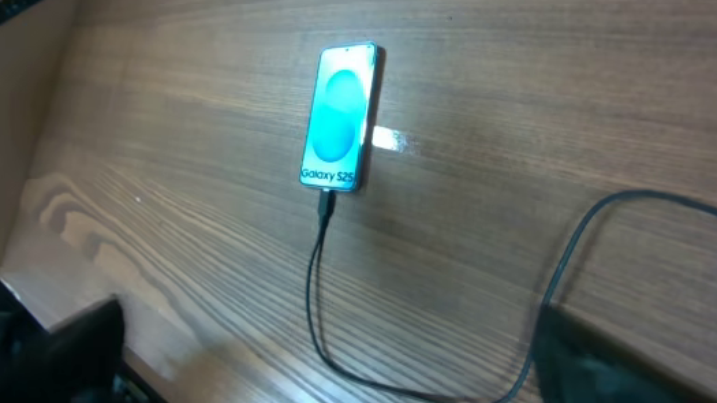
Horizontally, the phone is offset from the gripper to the right.
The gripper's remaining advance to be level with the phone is 35 cm.
